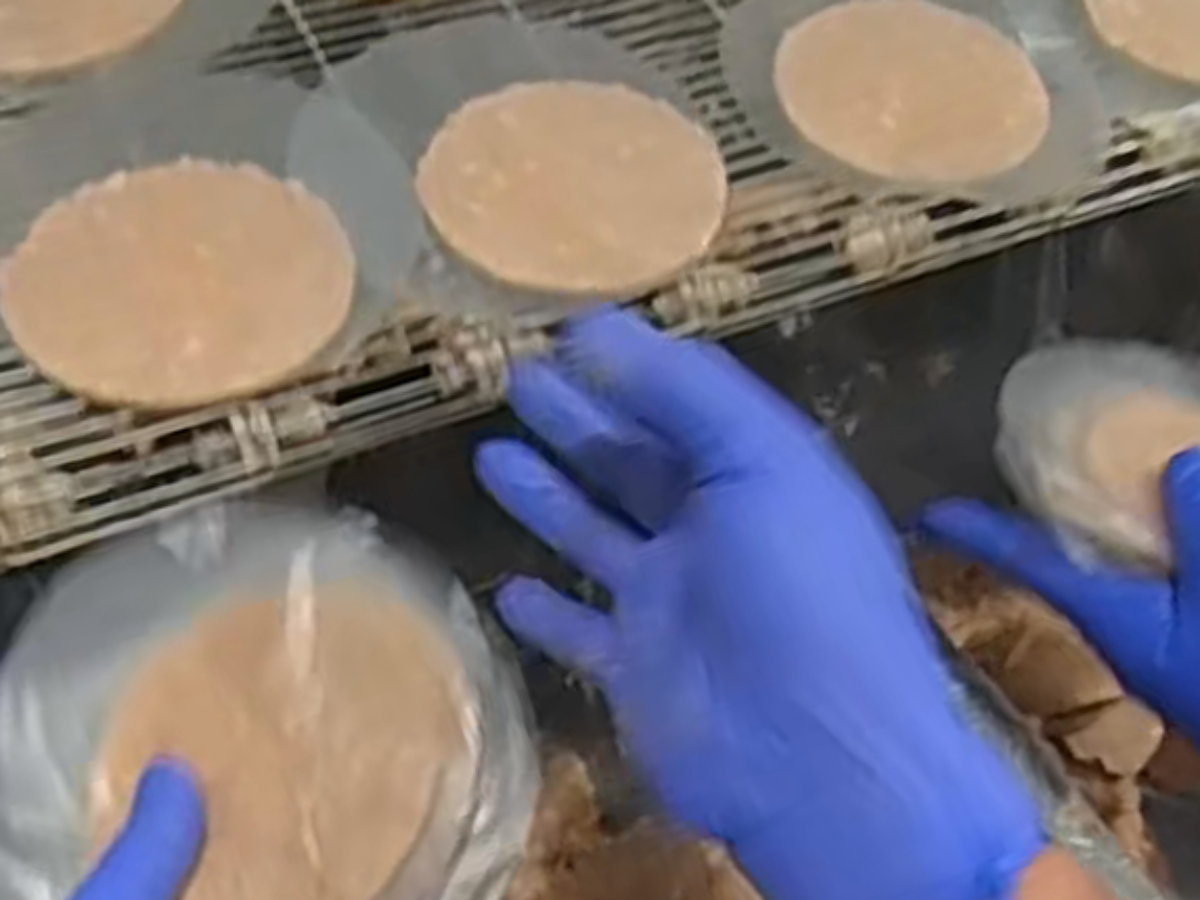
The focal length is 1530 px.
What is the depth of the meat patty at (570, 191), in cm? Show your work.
Edge pixels: (414, 189), (727, 189)
True size ≈ 9.1 cm
Size in pixels = 727 - 414 = 313 px
Distance = focal length × true size / size in pixels = 1530 × 9.1 / 313 = 44.5 cm
